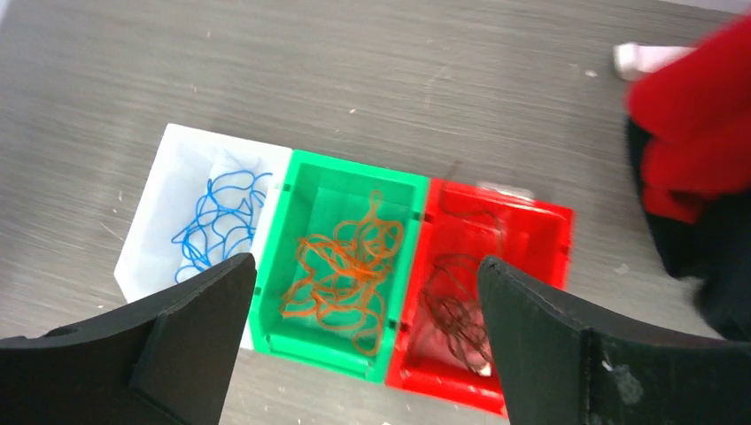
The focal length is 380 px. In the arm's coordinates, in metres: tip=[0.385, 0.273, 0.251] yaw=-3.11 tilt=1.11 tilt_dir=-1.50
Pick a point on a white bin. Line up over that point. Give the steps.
White bin: at (199, 154)
Spot straight below the gripper: (382, 292)
Gap right in the picture ≈ -0.182 m
Gap up in the picture ≈ 0.134 m
Picture right, in the arm's axes = (cos(yaw), sin(yaw)) = (cos(-3.11), sin(-3.11)) = (-1.000, -0.032)
Picture up, in the arm's axes = (-sin(yaw), cos(yaw)) = (0.032, -1.000)
Move = gap right × picture right + gap up × picture up = -0.182 × (-1.000, -0.032) + 0.134 × (0.032, -1.000) = (0.186, -0.128) m
New position = tip + move = (0.385, 0.273) + (0.186, -0.128) = (0.571, 0.145) m
Length of the move = √(0.186² + (-0.128)²) = 0.226 m
Lined up already (within 0.02 m)? 0.226 ≥ 0.02, so no
